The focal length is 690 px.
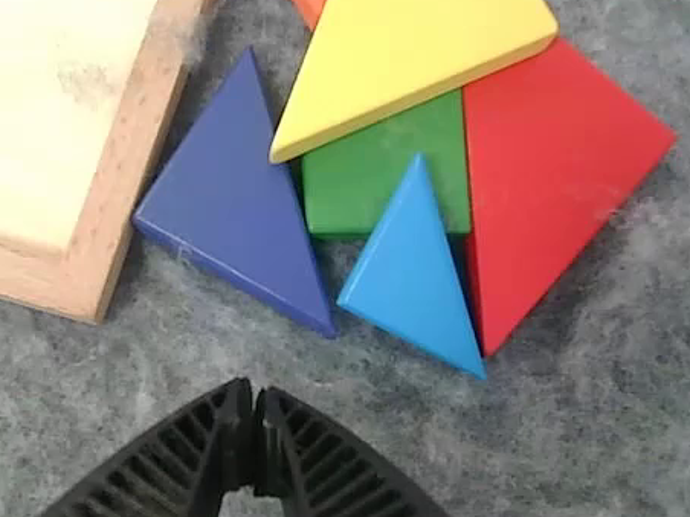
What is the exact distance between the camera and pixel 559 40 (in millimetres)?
163

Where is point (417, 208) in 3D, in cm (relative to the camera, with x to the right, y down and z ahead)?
(1.5, -1.0, 14.5)

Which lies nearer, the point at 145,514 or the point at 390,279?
the point at 145,514

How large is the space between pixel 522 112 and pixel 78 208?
0.098 metres

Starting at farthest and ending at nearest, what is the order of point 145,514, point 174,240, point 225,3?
point 225,3
point 174,240
point 145,514

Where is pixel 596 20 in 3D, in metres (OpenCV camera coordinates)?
(0.058, -0.056, 0.172)

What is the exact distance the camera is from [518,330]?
15.2cm

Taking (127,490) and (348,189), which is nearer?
(127,490)

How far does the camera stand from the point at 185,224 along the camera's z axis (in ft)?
0.454

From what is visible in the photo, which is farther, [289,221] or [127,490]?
[289,221]

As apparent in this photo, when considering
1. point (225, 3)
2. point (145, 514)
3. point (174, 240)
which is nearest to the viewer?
point (145, 514)

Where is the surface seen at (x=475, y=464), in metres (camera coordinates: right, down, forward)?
(0.027, 0.042, 0.144)

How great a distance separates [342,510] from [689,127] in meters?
0.125

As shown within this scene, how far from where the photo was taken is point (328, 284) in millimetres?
150

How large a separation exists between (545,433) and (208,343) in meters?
0.073

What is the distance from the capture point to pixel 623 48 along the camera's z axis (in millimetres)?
171

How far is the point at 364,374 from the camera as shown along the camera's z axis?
0.145 metres

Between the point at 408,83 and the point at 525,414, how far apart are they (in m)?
0.074

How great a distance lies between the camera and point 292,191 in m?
0.144

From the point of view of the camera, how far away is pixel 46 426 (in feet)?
0.441

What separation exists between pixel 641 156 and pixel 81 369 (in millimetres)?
129

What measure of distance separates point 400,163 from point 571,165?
0.038 meters

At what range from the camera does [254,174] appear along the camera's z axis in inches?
5.65
